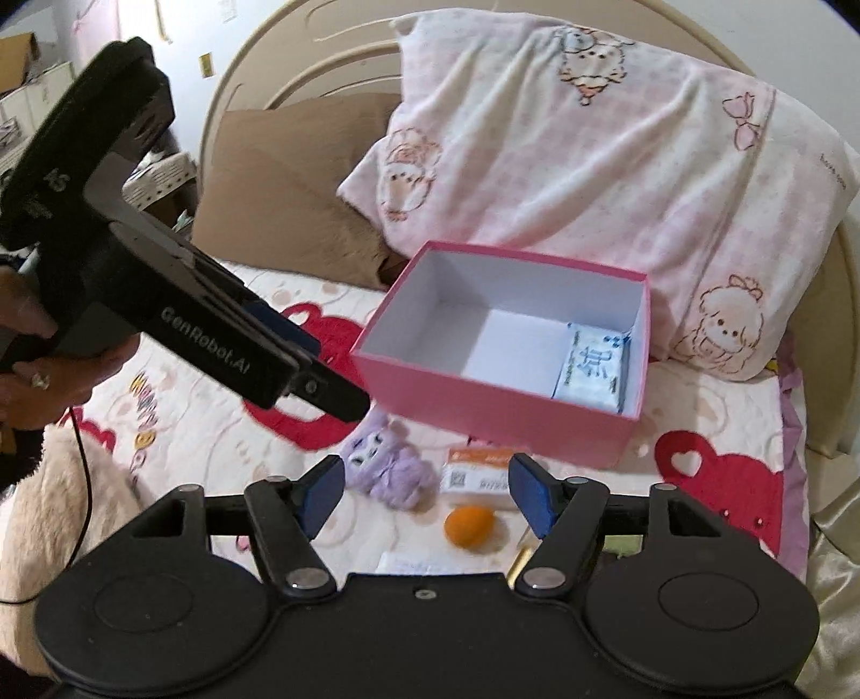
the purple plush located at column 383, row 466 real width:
6.9 cm
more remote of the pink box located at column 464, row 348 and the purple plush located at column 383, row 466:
The pink box
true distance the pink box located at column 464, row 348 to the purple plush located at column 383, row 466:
19.9 cm
